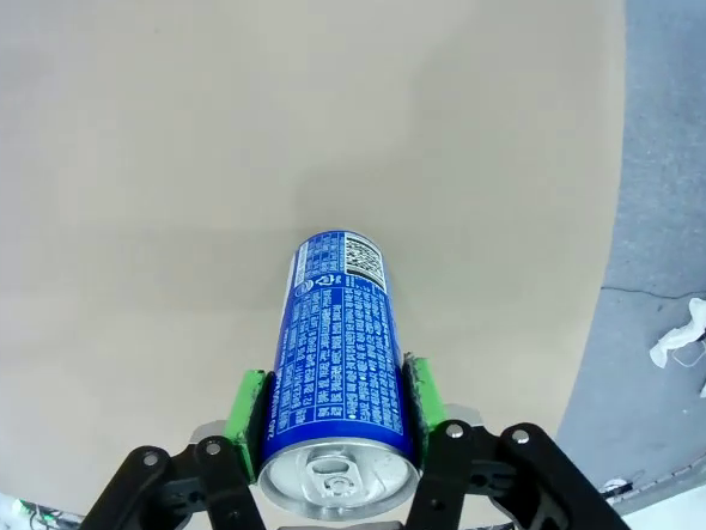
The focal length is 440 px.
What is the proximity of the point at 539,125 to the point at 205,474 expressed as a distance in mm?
208

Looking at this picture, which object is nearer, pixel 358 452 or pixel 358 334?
pixel 358 452

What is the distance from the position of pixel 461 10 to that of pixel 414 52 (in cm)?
3.1

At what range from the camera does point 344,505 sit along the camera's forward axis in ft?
0.426

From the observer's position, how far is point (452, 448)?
0.112 meters

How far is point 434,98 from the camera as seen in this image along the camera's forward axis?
7.68 inches

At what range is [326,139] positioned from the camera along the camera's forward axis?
0.683 feet

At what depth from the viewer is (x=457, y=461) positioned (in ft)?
0.350

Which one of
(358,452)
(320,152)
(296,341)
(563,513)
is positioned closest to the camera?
(563,513)

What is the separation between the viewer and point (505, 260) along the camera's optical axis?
0.233 meters

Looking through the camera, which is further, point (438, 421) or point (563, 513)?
point (438, 421)

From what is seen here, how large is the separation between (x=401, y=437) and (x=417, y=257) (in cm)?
12.7

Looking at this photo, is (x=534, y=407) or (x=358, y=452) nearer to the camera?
(x=358, y=452)

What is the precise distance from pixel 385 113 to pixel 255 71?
2.62 inches

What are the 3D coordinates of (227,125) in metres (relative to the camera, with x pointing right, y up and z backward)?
(-0.063, 0.071, -0.207)

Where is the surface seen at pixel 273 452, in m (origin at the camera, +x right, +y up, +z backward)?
(-0.023, -0.055, -0.118)

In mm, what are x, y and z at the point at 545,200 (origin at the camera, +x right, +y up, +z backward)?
(103, 35, -215)

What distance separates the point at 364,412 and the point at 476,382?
0.167 metres

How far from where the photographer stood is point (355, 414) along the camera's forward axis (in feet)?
0.404

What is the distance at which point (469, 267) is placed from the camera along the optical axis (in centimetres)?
23.7

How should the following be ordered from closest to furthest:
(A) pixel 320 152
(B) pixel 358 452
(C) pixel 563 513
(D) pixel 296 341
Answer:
(C) pixel 563 513
(B) pixel 358 452
(D) pixel 296 341
(A) pixel 320 152

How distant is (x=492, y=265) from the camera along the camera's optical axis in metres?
0.235

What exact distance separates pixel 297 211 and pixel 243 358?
4.11 inches
